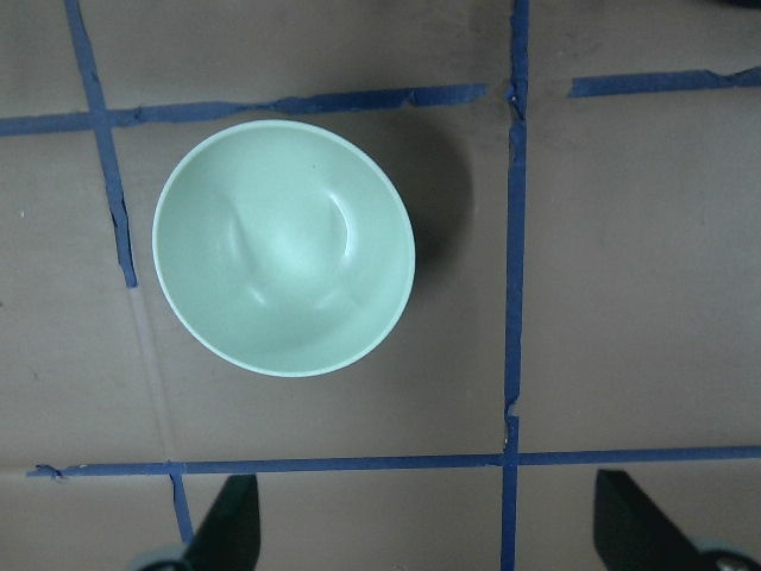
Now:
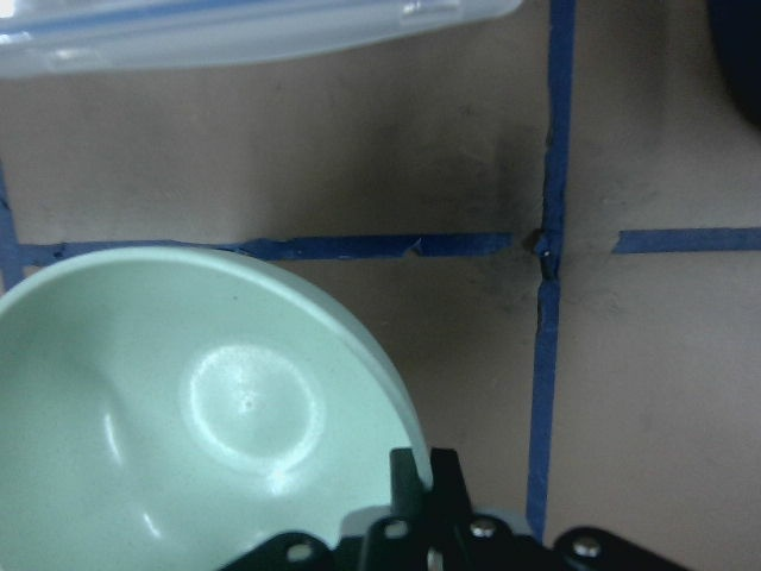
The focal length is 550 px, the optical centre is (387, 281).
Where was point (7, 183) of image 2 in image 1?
[96, 60]
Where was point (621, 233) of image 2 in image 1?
[574, 80]
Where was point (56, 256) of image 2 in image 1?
[136, 118]
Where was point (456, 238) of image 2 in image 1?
[441, 90]
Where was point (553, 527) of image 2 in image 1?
[528, 331]
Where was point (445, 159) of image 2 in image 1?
[431, 24]
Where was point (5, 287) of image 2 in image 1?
[98, 144]
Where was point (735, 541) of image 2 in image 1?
[677, 341]
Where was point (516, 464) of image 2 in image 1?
[496, 278]
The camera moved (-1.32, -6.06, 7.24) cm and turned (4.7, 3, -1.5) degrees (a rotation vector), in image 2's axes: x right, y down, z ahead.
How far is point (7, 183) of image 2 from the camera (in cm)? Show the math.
Same point in image 1: (96, 60)
Lens distortion: small
Corrected for the turn = (96, 60) rotated by (-4.7, -3, 1.5) degrees = (73, 98)
Parallax in y = 98 - 183 = -85 px
Pixels from centre = 98 - 281 = -183 px
Depth = (focal length * move down - pixels from centre * move ahead) / parallax = (550 * (-6.06) - (-183) * 7.24) / (-85) = (-3333 - (-1324.92)) / (-85) = -2008.08 / (-85) = 23.6 cm
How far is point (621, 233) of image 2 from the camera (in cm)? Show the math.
Same point in image 1: (574, 80)
Lens distortion: small
Corrected for the turn = (574, 80) rotated by (-4.7, -3, 1.5) degrees = (542, 137)
Parallax in y = 137 - 233 = -96 px
Pixels from centre = 137 - 281 = -144 px
Depth = (focal length * move down - pixels from centre * move ahead) / parallax = (550 * (-6.06) - (-144) * 7.24) / (-96) = (-3333 - (-1042.56)) / (-96) = -2290.44 / (-96) = 23.9 cm
